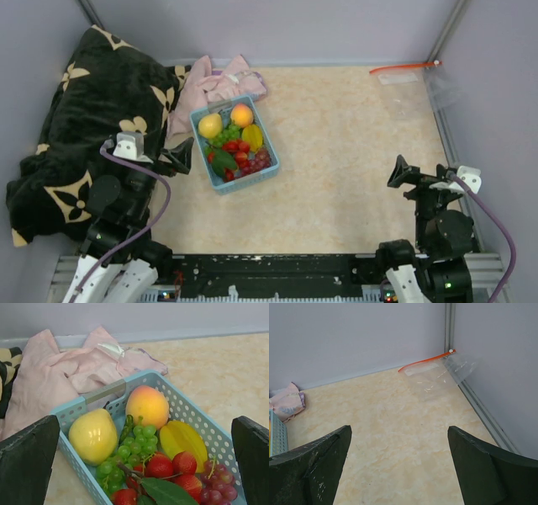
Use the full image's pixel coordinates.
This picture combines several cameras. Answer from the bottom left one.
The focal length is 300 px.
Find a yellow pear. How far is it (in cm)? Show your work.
Location: (92, 434)
Opposite edges: (83, 414), (105, 460)
Size in the image = sqrt((105 - 83)^2 + (460 - 414)^2) = 51 px
Real size: about 7.7 cm
Distance from the camera = focal length * real size / size in the image = 300 * 7.7 / 51 = 45.3 cm
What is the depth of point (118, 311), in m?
0.728
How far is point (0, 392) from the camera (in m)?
0.489
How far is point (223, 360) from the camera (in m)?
0.740
